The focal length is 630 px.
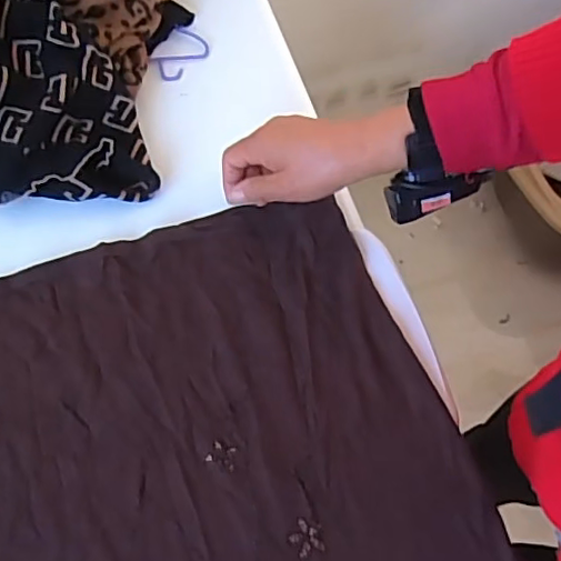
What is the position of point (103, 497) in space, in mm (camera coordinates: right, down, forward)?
(-133, 162, 470)

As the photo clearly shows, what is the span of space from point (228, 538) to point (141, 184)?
0.306m

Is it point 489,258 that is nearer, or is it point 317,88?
point 317,88

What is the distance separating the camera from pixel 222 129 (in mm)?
604

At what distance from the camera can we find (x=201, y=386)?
0.505 meters

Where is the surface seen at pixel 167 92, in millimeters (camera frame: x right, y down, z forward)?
(-114, -189, 621)

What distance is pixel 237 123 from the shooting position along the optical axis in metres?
0.611

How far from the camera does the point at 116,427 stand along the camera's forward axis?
0.493m

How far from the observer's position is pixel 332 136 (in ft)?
1.608

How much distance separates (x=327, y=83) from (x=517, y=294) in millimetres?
640

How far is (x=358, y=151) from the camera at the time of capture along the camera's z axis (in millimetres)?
477

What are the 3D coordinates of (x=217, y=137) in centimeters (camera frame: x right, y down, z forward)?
(-6.2, -13.8, 60.0)

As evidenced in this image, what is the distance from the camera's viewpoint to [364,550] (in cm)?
46.6

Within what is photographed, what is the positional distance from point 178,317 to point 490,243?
3.712 feet

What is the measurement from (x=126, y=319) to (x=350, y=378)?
19.1 cm

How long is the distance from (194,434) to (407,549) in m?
0.177

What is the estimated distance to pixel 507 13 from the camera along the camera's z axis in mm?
1266

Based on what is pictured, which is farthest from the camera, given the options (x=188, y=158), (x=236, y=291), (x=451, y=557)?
(x=188, y=158)

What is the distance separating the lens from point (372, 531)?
472mm

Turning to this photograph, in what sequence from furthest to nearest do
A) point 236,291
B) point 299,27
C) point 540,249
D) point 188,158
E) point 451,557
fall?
point 540,249
point 299,27
point 188,158
point 236,291
point 451,557

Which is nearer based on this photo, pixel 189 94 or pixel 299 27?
pixel 189 94

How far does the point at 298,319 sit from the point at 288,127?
0.157 meters

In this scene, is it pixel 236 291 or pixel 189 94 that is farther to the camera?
pixel 189 94
